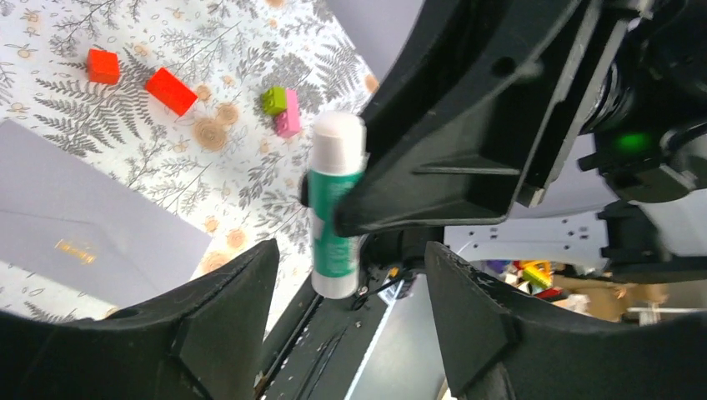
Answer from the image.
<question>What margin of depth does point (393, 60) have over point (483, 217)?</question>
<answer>57.0 cm</answer>
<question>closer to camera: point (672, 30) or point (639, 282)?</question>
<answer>point (672, 30)</answer>
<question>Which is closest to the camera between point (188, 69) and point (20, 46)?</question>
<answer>point (20, 46)</answer>
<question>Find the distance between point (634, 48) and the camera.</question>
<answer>17.8 cm</answer>
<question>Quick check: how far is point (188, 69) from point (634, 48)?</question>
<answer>46.4 cm</answer>
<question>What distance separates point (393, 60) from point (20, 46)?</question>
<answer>56.7 cm</answer>
